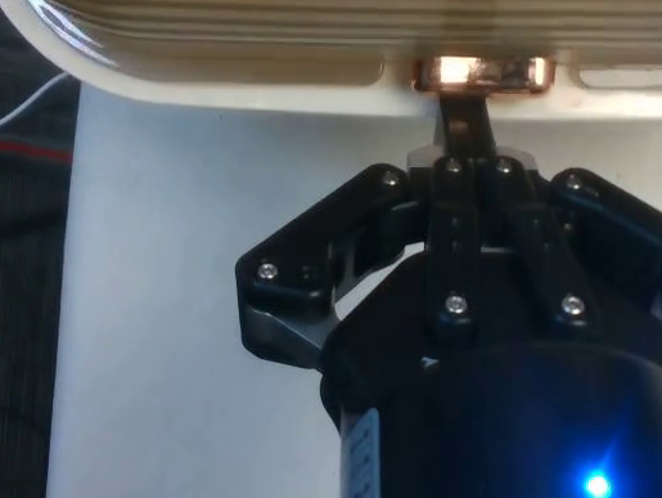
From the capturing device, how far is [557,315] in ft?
0.45

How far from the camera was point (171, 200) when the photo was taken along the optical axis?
0.42 m

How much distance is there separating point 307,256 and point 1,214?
123.7 cm

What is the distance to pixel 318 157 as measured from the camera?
409 mm

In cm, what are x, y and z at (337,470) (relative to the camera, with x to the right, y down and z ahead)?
(0.4, 12.4, 43.9)

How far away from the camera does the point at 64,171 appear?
1.26 m

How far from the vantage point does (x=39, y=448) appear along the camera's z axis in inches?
53.37

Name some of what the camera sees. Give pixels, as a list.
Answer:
- copper handle [480,75]

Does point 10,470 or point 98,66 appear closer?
point 98,66

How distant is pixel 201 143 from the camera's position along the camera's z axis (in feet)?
1.36

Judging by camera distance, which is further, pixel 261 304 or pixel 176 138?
pixel 176 138

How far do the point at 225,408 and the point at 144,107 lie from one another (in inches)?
6.69

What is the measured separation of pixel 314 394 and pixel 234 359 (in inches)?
1.89

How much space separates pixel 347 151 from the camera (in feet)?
1.33

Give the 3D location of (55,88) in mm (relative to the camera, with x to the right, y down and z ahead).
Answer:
(-406, -238, 1179)

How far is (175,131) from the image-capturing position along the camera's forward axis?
0.42 metres

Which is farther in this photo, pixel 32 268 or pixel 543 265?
pixel 32 268

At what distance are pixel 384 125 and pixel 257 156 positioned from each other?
6.9 cm
